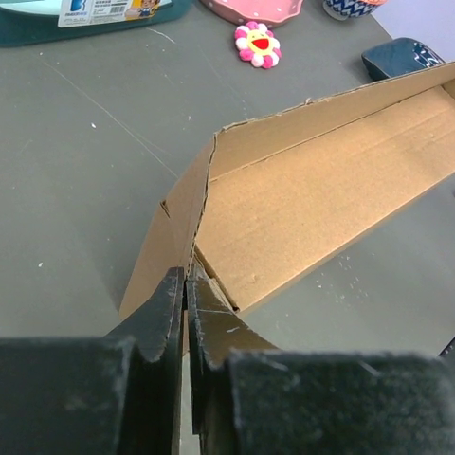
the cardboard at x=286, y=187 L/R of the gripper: Right.
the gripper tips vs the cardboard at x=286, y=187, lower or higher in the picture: Lower.
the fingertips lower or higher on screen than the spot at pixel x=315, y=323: Higher.
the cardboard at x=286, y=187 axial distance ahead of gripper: 2.4 in.
